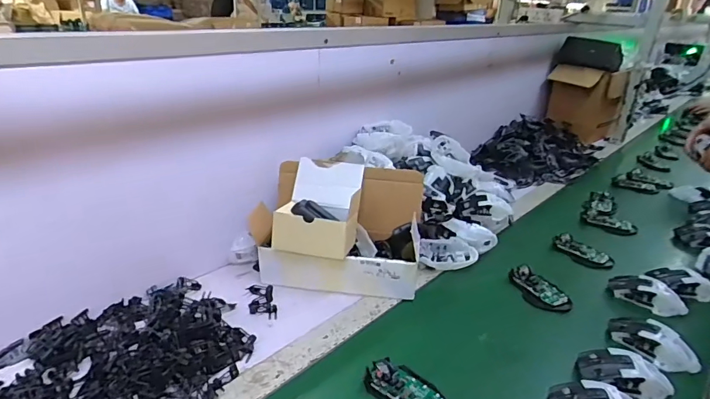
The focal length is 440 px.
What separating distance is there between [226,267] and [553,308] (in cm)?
56.7

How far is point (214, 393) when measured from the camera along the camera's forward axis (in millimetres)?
537

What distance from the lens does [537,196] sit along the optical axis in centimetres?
124.0

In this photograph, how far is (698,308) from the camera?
0.75 m

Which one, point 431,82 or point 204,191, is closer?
point 204,191

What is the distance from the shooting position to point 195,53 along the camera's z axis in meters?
0.67

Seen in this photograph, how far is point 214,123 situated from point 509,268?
576 mm

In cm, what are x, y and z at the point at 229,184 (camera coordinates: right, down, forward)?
(-21.8, -2.6, 76.6)

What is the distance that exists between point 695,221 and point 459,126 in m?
0.75

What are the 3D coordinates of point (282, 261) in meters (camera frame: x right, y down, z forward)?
(-0.121, 0.102, 0.731)

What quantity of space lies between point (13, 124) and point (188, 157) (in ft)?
0.74

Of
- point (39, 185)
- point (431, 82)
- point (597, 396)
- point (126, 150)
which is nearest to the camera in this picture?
point (597, 396)

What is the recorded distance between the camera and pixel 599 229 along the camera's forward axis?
3.352ft

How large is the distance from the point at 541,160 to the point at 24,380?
1369mm

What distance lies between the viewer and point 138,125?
0.66 meters

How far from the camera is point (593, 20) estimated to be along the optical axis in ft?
7.10

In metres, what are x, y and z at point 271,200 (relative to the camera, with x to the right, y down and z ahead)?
(-0.156, 0.003, 0.817)

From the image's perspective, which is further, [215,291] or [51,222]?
[215,291]

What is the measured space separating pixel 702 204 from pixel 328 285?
1.06 meters

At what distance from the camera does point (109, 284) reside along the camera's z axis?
662 millimetres

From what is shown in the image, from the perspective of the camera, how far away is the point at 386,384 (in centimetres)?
54.9

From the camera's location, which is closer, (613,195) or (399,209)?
(399,209)

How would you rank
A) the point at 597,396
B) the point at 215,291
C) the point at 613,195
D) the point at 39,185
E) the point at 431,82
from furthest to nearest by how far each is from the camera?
the point at 431,82
the point at 613,195
the point at 215,291
the point at 39,185
the point at 597,396
